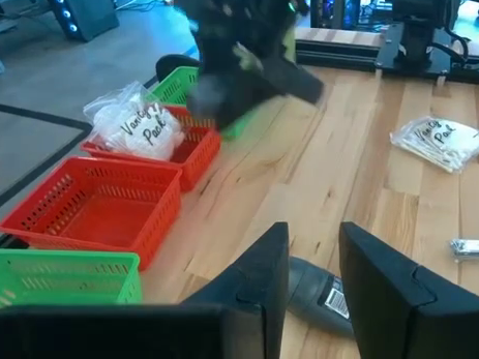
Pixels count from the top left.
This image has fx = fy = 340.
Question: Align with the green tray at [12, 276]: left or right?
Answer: Left.

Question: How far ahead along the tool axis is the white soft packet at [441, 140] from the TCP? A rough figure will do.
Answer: 333 millimetres.

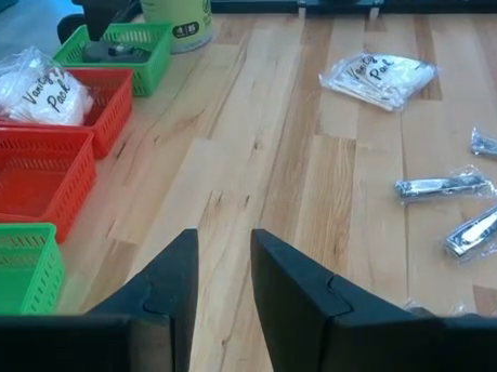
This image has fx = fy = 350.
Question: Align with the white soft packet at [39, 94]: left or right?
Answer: Left.

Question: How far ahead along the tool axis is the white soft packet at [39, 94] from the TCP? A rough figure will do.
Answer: 312 millimetres.

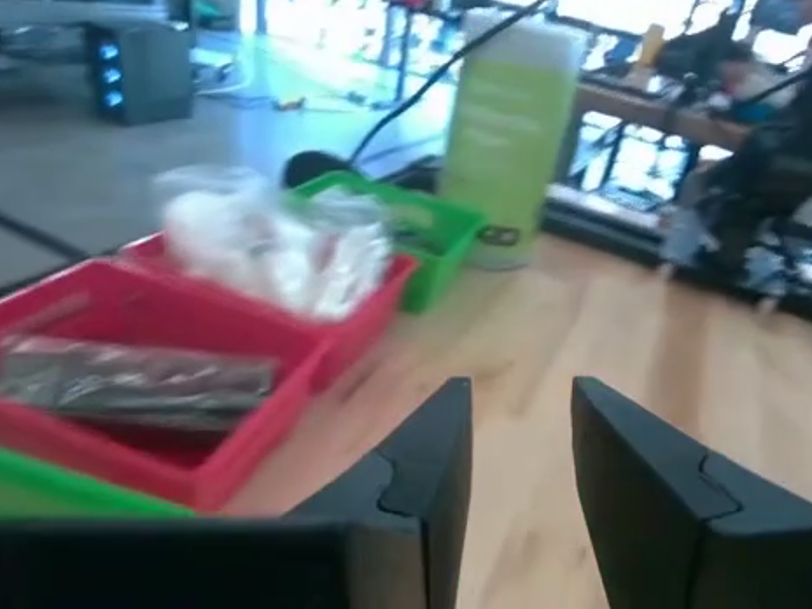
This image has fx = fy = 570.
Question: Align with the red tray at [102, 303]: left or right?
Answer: Left.

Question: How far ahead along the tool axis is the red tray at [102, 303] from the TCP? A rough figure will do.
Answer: 205 millimetres.

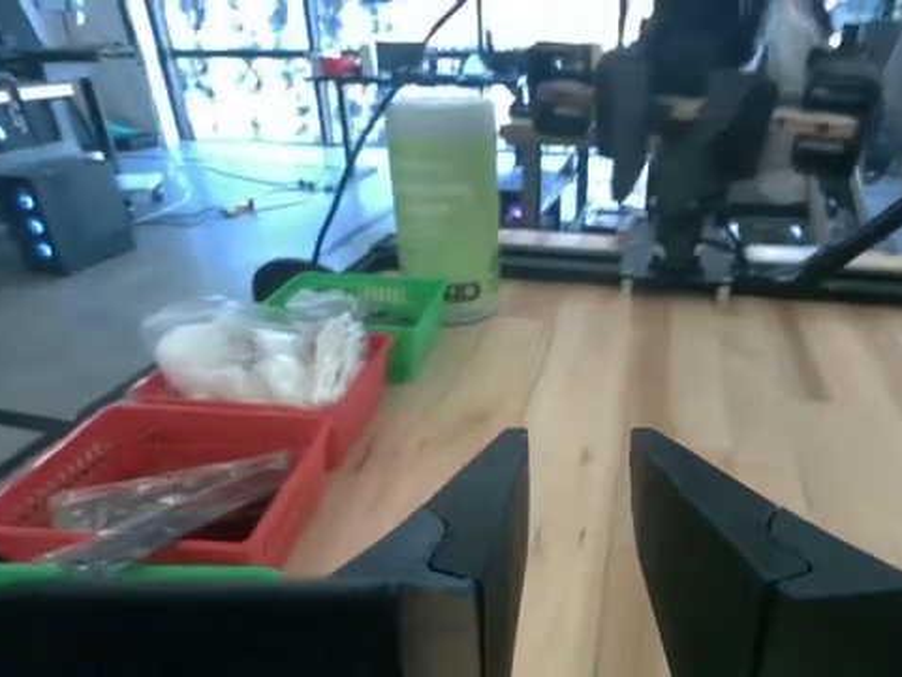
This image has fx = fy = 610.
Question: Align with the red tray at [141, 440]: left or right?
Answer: Left.

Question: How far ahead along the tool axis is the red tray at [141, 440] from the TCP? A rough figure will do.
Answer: 254 millimetres.

